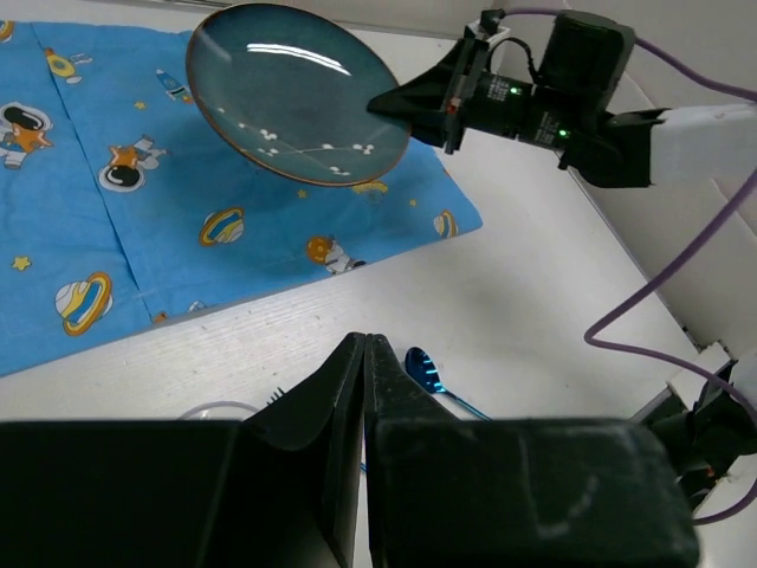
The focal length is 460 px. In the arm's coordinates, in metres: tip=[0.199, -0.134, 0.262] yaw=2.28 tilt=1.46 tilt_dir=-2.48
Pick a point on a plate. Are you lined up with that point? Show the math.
Plate: at (282, 82)
Going straight down, the gripper lands at: (229, 478)
Offset right in the picture ≈ -0.026 m (as if seen from straight overhead; perspective puts the point's pixel right of the landing spot)
Offset up in the picture ≈ 0.334 m
Picture right, in the arm's axes = (cos(yaw), sin(yaw)) = (cos(2.28), sin(2.28)) = (-0.651, 0.759)
Picture up, in the arm's axes = (-sin(yaw), cos(yaw)) = (-0.759, -0.651)
Move = offset right × picture right + offset up × picture up = -0.026 × (-0.651, 0.759) + 0.334 × (-0.759, -0.651) = (-0.237, -0.237) m
Target = tip + move = (0.199, -0.134) + (-0.237, -0.237) = (-0.038, -0.371) m
Distance to move = √((-0.237)² + (-0.237)²) = 0.335 m
Lined up (within 0.02 m)? 0.335 ≥ 0.02, so no
